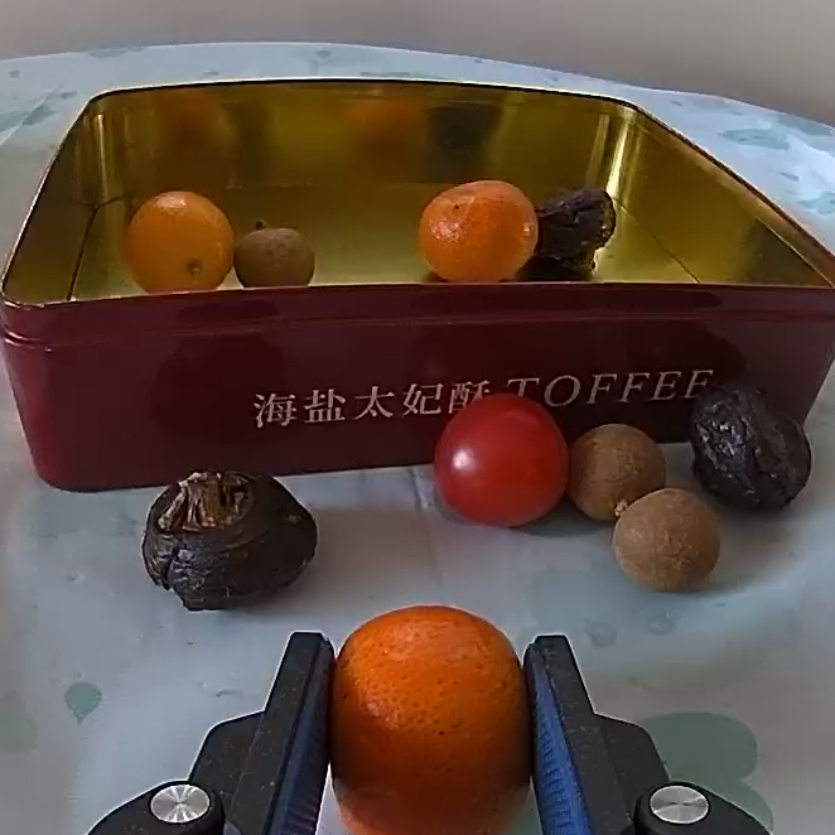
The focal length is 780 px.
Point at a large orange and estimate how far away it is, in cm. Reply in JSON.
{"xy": [179, 235], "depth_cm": 22.2}
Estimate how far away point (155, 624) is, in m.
0.15
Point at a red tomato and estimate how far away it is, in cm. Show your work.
Pixel: (501, 457)
Edge pixels: (434, 459), (568, 459)
Size in pixels = 568 - 434 = 134 px
Actual size ~ 3.0 cm
Depth = focal length * actual size / size in pixels = 780 * 3.0 / 134 = 17.5 cm
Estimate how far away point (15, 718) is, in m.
0.13
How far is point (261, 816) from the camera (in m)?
0.08
